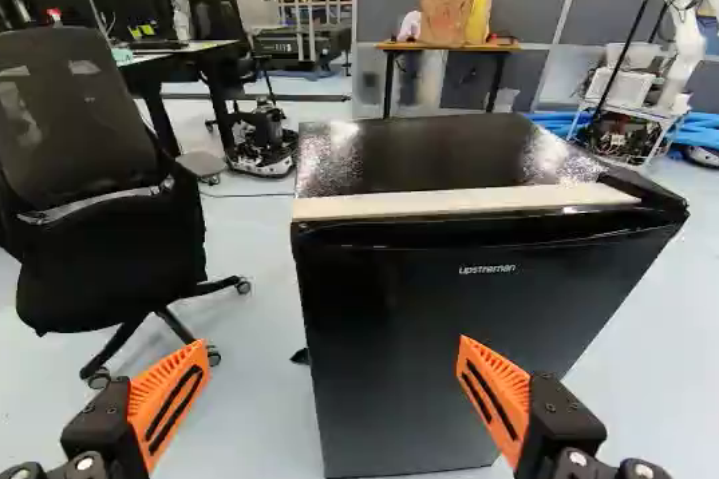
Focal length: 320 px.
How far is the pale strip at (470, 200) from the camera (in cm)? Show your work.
True size ≈ 41.6 cm
Edge pixels: (292, 210), (626, 193)
Size in pixels = √((626 − 292)² + (210 − 193)²) = 334 px
Depth = focal length × true size / size in pixels = 320 × 41.6 / 334 = 39.9 cm
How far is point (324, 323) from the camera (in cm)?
43.1
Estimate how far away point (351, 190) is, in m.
0.413
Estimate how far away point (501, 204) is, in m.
0.377
